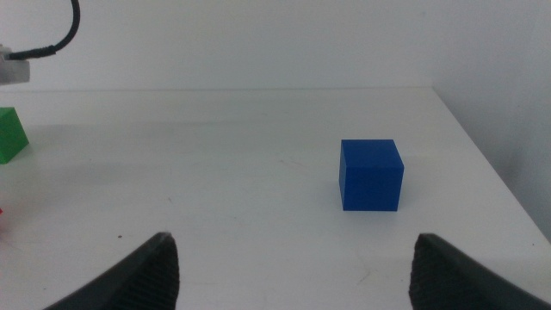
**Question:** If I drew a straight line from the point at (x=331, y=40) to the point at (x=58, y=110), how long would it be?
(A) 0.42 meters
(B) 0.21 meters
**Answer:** A

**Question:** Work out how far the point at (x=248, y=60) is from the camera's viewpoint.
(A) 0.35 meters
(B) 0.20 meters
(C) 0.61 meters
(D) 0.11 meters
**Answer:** C

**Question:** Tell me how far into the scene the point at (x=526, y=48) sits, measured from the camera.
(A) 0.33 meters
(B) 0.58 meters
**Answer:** B

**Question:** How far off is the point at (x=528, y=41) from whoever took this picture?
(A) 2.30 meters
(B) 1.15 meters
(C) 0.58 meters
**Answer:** C

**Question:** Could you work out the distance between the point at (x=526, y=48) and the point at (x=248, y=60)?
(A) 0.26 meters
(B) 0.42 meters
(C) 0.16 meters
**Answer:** B

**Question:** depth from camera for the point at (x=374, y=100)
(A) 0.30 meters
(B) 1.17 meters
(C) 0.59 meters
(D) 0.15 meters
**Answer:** C

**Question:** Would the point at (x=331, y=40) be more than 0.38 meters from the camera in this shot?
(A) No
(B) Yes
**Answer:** B

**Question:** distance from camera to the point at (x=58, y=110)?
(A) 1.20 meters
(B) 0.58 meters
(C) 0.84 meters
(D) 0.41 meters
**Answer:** B

